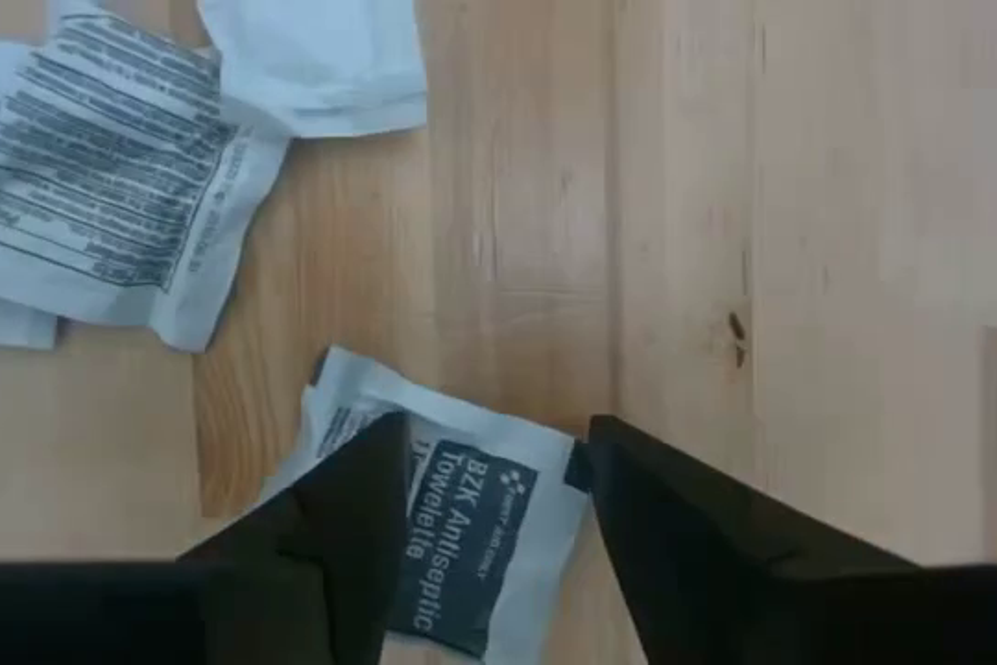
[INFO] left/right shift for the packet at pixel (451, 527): left 0.9 cm
